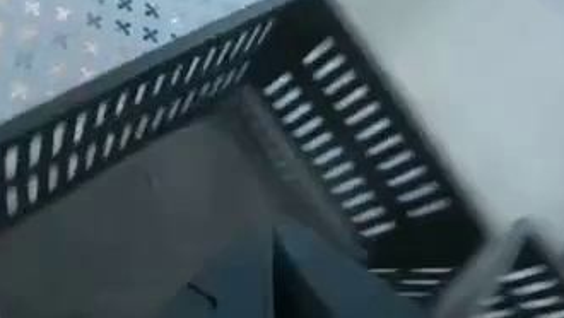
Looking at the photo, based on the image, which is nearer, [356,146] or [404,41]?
[356,146]

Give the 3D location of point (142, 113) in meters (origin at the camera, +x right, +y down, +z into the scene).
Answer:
(-0.047, -0.015, 0.181)

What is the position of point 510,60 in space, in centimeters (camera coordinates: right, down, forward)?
(78.8, -34.4, 199.7)

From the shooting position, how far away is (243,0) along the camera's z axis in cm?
23.9

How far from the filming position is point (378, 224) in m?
0.223

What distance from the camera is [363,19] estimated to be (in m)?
1.703

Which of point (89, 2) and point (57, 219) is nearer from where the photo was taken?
point (57, 219)

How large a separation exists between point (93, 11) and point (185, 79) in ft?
0.171

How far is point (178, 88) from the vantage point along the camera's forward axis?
18.4cm

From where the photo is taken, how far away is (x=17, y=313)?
166 millimetres

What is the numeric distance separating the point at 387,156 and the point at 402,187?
13 mm

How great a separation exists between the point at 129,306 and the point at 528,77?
2070 millimetres

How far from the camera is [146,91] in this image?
0.563 ft

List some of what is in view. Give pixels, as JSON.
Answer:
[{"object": "black mesh basket", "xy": [182, 207]}]

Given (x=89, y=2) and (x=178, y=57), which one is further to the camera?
(x=89, y=2)

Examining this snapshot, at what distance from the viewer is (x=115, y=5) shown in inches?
8.17

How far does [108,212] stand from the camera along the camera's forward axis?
7.39 inches
